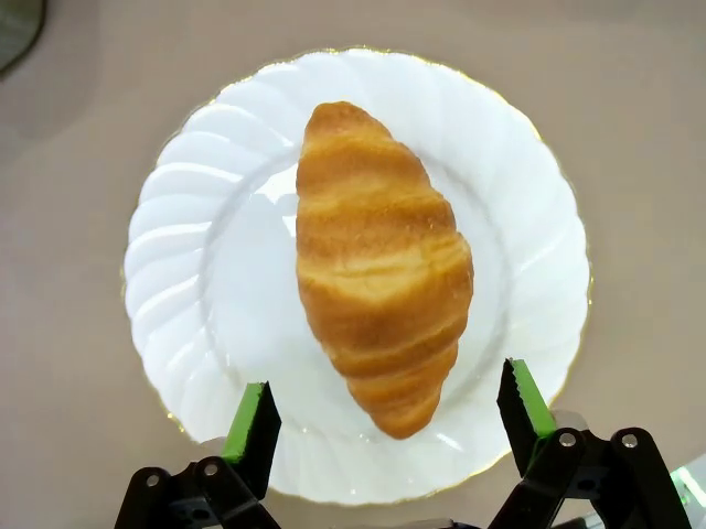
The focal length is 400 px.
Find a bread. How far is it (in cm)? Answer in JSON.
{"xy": [381, 266], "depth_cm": 13.8}
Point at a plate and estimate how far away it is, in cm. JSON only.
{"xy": [178, 277], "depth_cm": 17.9}
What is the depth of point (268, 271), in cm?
18.1
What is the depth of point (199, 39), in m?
0.166
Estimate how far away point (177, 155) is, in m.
0.165
